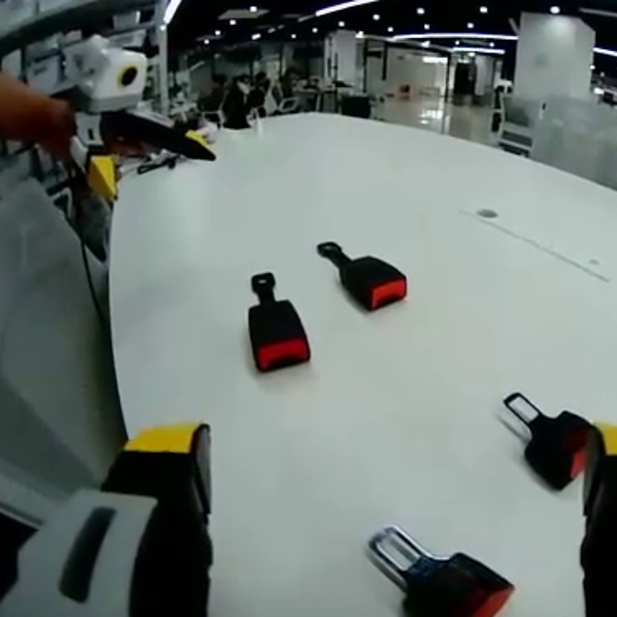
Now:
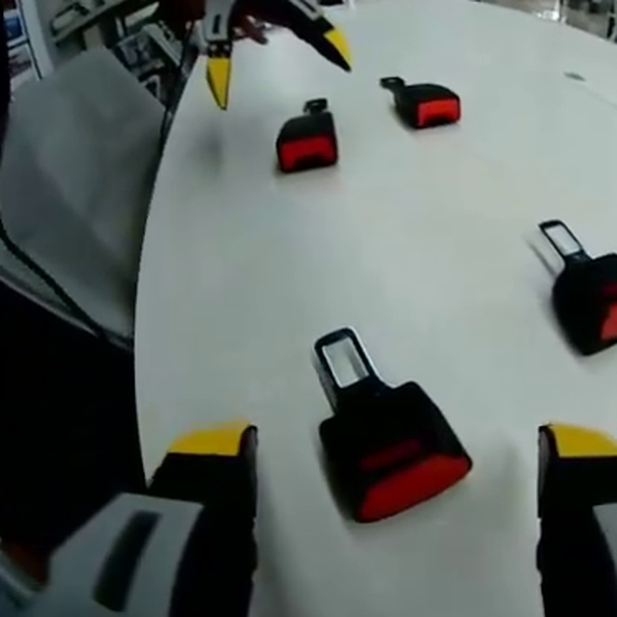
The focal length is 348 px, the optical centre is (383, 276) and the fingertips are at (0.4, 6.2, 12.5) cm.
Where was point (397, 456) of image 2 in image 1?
[472, 600]
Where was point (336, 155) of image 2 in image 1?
[309, 352]
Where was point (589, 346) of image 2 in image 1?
[562, 483]
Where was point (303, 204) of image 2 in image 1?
[293, 408]
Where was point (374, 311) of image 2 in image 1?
[397, 502]
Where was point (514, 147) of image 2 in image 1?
[457, 317]
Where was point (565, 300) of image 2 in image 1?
[536, 457]
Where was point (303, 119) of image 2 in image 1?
[265, 311]
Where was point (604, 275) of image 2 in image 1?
[565, 434]
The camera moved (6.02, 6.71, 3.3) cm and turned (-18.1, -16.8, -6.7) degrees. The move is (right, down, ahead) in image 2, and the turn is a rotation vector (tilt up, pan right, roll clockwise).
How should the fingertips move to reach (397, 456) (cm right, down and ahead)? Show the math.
Match in image 1: (472, 600)
Lens distortion: too large to triangulate
Depth by eye ≈ 11.0 cm
Right of the camera ≈ 0.5 cm
Down from the camera ≈ 6.3 cm
Offset = (right, down, depth) - fingertips = (0.5, 6.3, 11.0) - (0.4, 6.2, 12.5) = (0.1, 0.1, -1.5) cm
Between the fingers? yes
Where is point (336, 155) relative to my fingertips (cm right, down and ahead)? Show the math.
Match in image 1: (309, 352)
Lens distortion: too large to triangulate
Depth by eye ≈ 27.2 cm
Right of the camera ≈ -3.9 cm
Down from the camera ≈ -9.9 cm
Offset = (right, down, depth) - fingertips = (-3.9, -9.9, 27.2) - (0.4, 6.2, 12.5) = (-4.3, -16.1, 14.7) cm
Between the fingers? no
